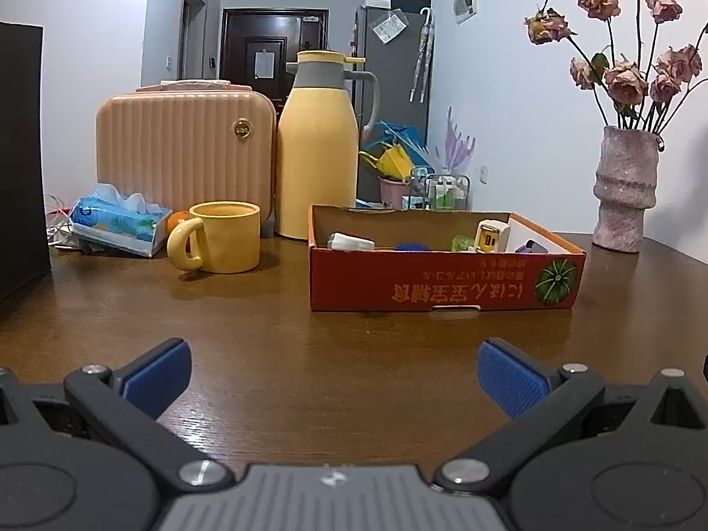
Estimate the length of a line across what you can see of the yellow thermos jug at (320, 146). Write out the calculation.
Actual span ≈ 13.5 cm
Endpoints: (277, 140), (358, 152)
Span in the image = √((358 − 277)² + (152 − 140)²) = 82 px
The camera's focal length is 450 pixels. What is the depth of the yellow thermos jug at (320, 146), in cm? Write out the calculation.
Depth = focal length × actual span ÷ span in the image = 450 × 13.5 ÷ 82 = 74.1 cm
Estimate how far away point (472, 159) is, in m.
2.306
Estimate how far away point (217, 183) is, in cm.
70.6
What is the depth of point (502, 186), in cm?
190.0
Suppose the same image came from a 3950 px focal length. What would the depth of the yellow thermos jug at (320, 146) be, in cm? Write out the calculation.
Depth = focal length × actual span ÷ span in the image = 3950 × 13.5 ÷ 82 = 650.3 cm
